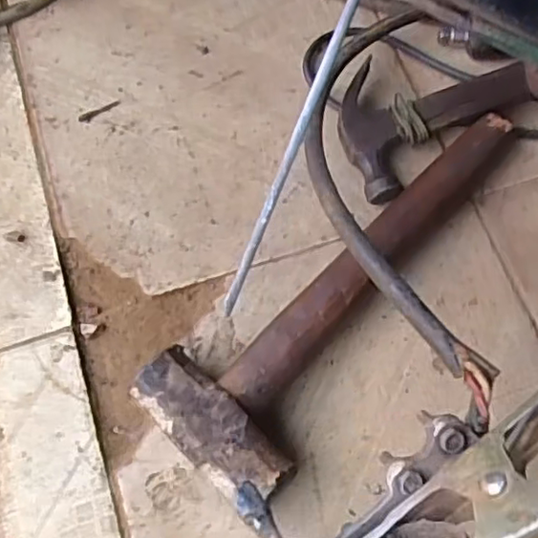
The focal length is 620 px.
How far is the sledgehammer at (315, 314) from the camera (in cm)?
41.4
